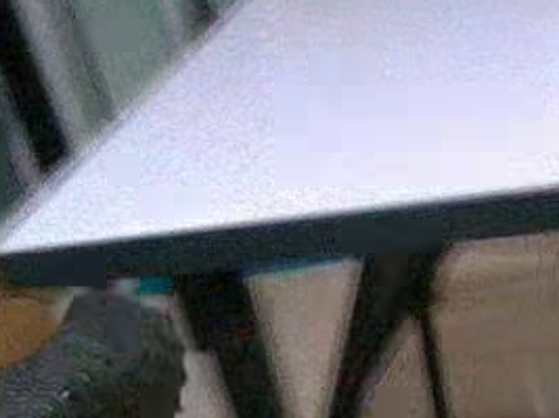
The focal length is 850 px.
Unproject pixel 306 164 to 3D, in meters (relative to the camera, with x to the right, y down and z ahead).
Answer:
(0.011, -0.017, 0.333)

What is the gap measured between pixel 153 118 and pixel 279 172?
13.3cm

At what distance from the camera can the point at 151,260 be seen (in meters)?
0.320

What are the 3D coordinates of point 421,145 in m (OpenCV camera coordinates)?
(0.055, -0.024, 0.321)

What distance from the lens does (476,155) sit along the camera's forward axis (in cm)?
29.9

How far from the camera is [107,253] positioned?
321 millimetres

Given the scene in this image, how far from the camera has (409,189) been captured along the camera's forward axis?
28.8cm

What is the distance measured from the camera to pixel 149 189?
353 mm

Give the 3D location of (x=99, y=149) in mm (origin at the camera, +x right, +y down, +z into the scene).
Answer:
(-84, -28, 422)

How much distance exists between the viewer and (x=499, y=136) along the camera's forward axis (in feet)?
1.018

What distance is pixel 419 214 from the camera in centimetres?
28.2

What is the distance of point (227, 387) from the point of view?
0.402m

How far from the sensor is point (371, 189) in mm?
296
